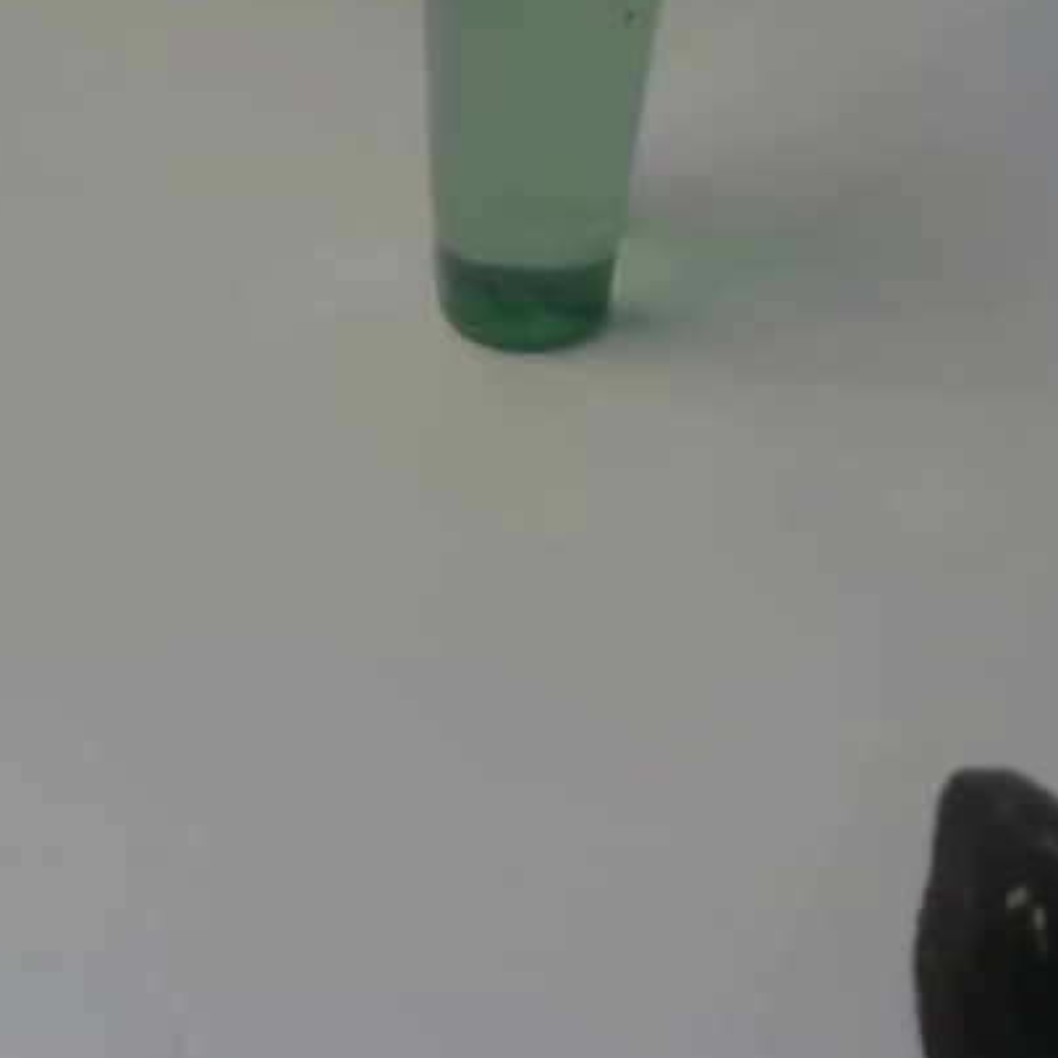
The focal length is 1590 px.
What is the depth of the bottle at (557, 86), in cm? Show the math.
Actual size ~ 5.6 cm
Edge pixels: (428, 86), (645, 86)
Size in the image = 645 - 428 = 217 px
Depth = focal length * actual size / size in the image = 1590 * 5.6 / 217 = 41.0 cm
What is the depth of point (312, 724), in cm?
40.0
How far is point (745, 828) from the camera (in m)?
0.38
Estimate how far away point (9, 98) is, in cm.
57.6
